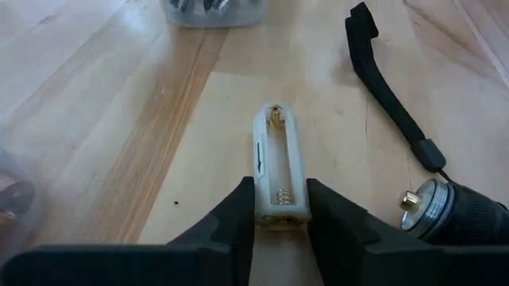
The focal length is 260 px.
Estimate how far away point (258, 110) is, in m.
0.14
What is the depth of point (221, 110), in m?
0.14
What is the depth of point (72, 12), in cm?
18.9
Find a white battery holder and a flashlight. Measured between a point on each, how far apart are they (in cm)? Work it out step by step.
White battery holder: at (279, 165), depth ≈ 10.5 cm
Flashlight: at (457, 213), depth ≈ 9.0 cm
Difference in the image plane ≈ 6.4 cm
Depth difference = 10.5 - 9.0 = 1.5 cm
Distance = √(difference in the image plane² + depth difference²) = √(6.4² + 1.5²) = 6.6 cm
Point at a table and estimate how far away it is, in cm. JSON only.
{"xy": [119, 119], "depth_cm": 13.2}
